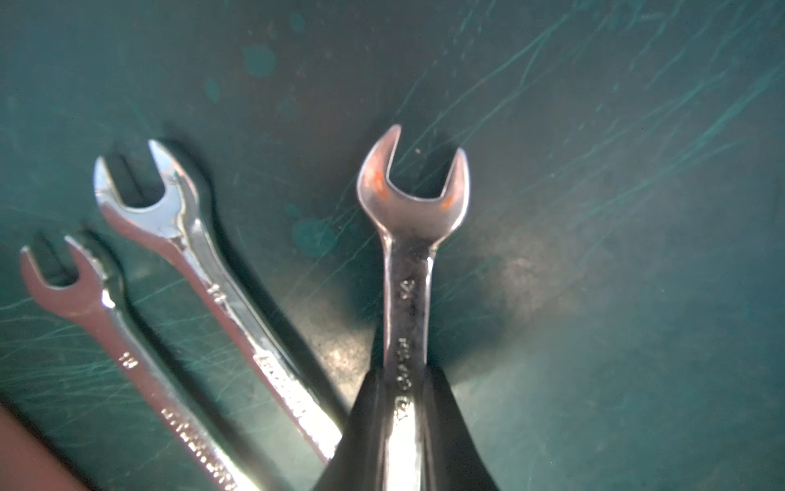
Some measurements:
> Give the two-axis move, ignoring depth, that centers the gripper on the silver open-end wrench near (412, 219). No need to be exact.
right: 0.01 m; up: 0.06 m
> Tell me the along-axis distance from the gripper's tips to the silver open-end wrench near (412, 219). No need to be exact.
roughly 0.01 m
